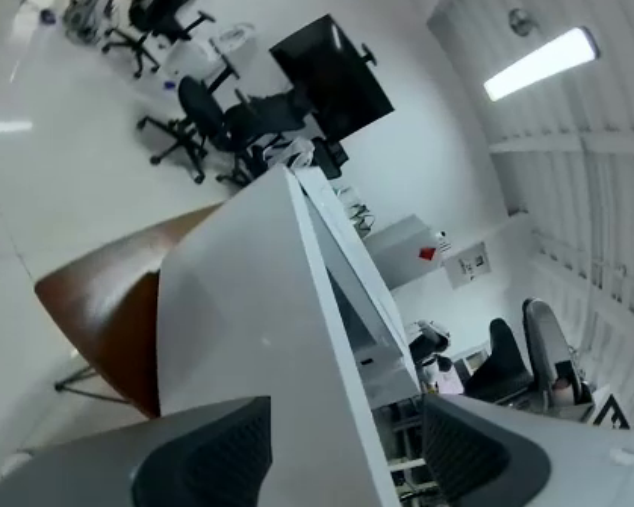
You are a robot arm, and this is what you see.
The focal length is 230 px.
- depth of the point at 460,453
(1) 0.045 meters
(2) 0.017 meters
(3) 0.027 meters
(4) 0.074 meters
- (1) 0.045 meters
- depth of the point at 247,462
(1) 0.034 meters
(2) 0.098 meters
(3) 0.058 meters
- (3) 0.058 meters
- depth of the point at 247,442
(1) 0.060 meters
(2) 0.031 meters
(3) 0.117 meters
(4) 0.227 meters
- (1) 0.060 meters
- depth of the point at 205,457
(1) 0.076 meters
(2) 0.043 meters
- (2) 0.043 meters
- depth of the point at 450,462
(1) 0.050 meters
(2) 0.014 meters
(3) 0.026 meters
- (1) 0.050 meters
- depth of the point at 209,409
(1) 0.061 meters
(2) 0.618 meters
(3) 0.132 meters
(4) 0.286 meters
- (1) 0.061 meters
